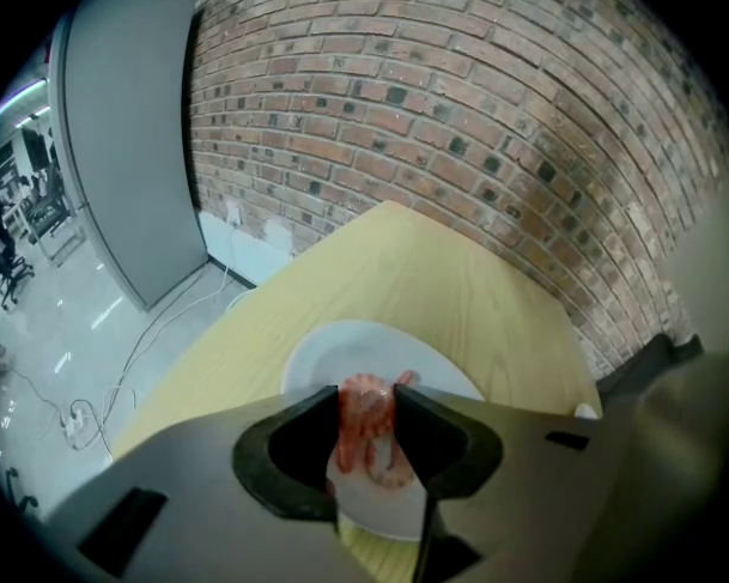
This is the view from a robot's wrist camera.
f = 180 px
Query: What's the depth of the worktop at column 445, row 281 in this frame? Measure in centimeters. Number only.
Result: 24.8
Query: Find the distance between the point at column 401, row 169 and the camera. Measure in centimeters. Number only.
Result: 39.8
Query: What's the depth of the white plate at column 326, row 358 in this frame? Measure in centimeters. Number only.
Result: 12.4
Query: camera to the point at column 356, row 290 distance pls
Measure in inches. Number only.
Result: 7.4
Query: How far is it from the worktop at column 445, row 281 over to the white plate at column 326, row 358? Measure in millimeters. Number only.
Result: 201
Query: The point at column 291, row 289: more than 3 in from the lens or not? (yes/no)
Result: yes
